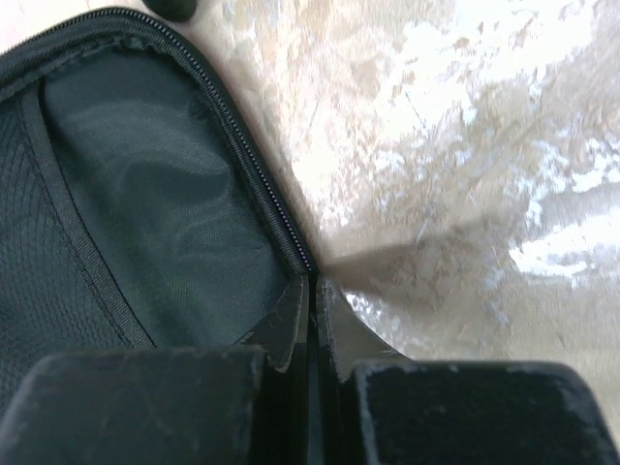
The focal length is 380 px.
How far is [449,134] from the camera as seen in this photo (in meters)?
0.122

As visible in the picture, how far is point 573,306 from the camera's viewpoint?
0.121 metres

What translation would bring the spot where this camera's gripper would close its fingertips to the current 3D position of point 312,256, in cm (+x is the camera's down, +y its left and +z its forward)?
(-1.1, 0.1, 0.2)

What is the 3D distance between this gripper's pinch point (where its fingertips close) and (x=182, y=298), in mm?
62

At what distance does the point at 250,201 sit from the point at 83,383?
12.2 centimetres

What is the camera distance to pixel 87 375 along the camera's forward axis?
0.107ft

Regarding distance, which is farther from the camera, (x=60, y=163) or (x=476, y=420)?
(x=60, y=163)

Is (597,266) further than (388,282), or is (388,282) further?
(388,282)

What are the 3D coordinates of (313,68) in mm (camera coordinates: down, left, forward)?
(-60, 2, 134)

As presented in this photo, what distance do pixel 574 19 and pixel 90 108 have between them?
17.6 centimetres

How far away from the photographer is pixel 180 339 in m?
0.172

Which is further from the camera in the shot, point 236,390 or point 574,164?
point 574,164

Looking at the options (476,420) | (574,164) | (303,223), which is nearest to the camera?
(476,420)

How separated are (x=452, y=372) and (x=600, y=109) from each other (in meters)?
0.109

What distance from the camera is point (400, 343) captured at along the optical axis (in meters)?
0.149

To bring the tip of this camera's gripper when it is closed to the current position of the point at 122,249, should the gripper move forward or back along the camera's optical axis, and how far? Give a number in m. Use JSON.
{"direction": "forward", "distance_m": 0.021}

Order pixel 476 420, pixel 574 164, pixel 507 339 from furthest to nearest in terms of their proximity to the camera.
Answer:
pixel 507 339, pixel 574 164, pixel 476 420

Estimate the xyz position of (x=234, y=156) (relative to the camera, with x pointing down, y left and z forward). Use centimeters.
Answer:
(-3.2, 3.2, 14.8)

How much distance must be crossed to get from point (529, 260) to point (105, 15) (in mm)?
180

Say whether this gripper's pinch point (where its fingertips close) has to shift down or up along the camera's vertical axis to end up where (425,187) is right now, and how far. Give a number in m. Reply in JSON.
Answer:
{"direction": "up", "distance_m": 0.035}

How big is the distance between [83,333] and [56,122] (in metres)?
0.098

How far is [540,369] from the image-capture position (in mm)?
33

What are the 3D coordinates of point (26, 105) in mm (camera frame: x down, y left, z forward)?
(-58, 127, 164)

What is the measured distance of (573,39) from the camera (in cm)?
10.3

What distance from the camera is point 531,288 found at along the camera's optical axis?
0.407ft

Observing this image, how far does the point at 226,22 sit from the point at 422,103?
80 millimetres

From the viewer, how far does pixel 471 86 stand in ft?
0.380
